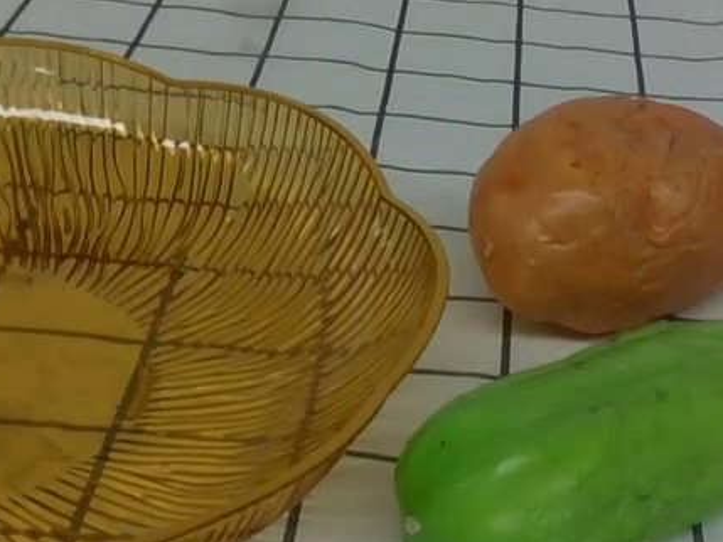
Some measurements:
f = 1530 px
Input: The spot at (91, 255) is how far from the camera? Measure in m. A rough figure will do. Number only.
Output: 0.45
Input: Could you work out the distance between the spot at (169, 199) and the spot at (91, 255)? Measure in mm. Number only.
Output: 27
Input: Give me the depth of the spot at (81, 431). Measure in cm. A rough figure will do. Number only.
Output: 38
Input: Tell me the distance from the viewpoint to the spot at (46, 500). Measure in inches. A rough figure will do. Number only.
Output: 14
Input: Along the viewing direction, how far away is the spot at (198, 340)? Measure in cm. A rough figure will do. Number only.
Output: 41
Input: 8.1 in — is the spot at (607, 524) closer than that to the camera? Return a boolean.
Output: False
